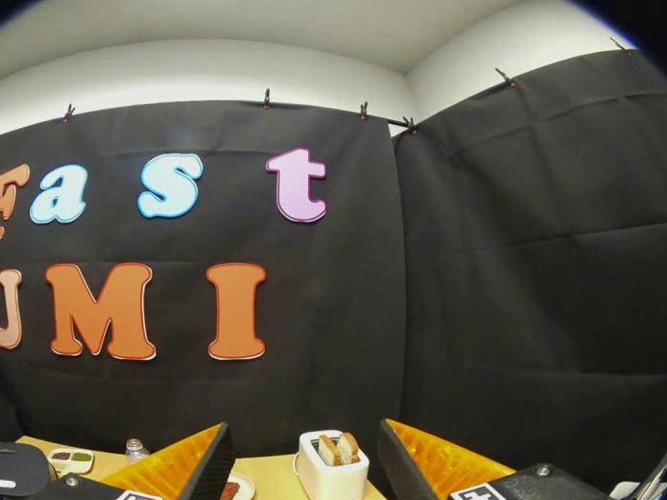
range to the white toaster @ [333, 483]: 17 inches
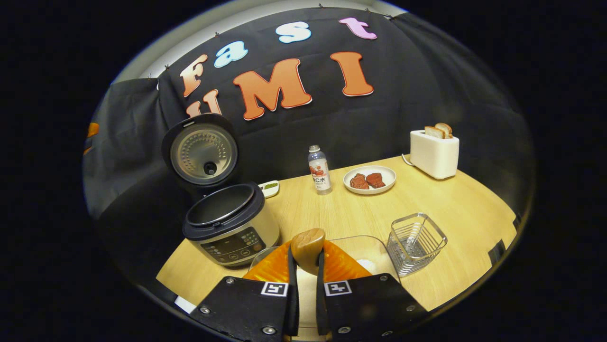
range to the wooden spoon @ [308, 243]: 4 inches
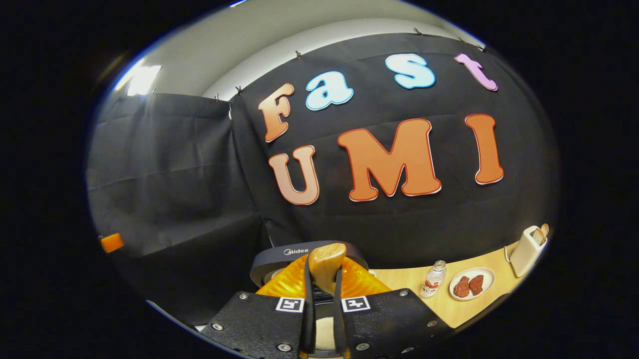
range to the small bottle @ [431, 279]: 12 inches
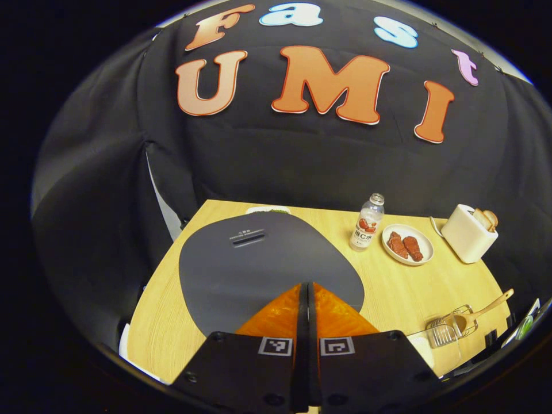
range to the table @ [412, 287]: 12 inches
